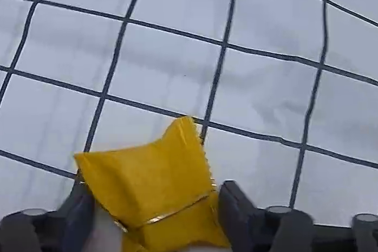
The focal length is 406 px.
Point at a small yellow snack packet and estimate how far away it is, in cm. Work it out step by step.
Location: (155, 185)
Edge pixels: (109, 216), (213, 179)
Size in the image = √((213 − 109)² + (216 − 179)²) = 110 px
Real size ≈ 4.3 cm
Depth = focal length × real size / size in the image = 406 × 4.3 / 110 = 15.9 cm
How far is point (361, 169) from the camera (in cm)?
17.1
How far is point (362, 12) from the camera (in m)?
0.196
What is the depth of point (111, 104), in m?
0.181
